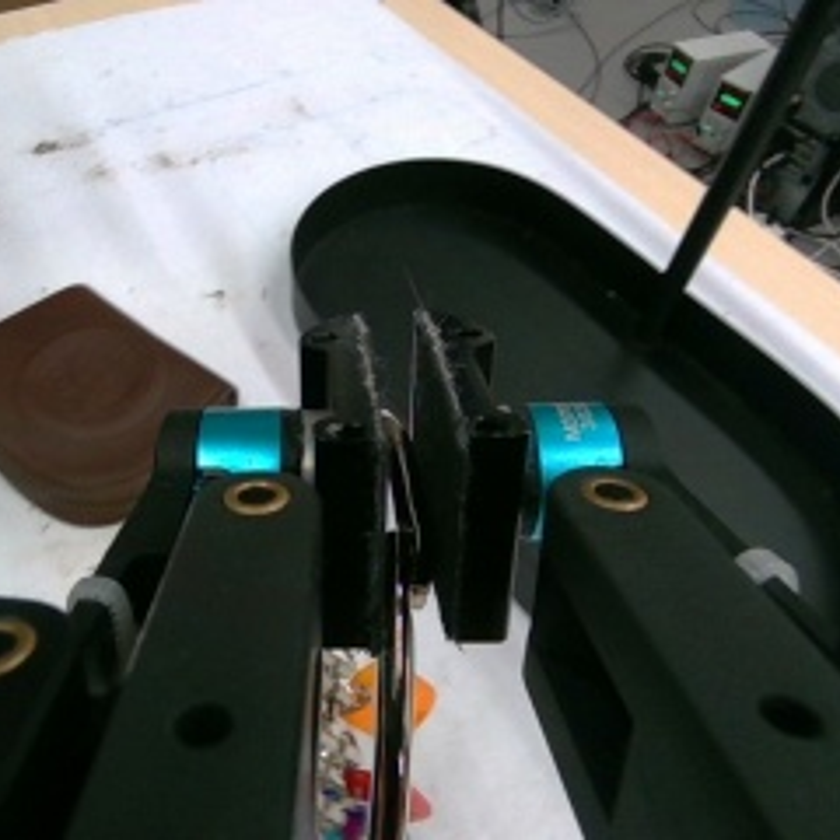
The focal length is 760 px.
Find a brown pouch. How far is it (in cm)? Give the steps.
Pixel: (68, 383)
Endpoints: (3, 473), (142, 330)
Span in the image = sqrt((142 - 3)**2 + (473 - 330)**2) = 199 px
Physical span ~ 8.1 cm
Depth = focal length * physical span / span in the image = 760 * 8.1 / 199 = 30.9 cm
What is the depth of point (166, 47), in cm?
52.8
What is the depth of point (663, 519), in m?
0.070
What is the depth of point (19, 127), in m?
0.461
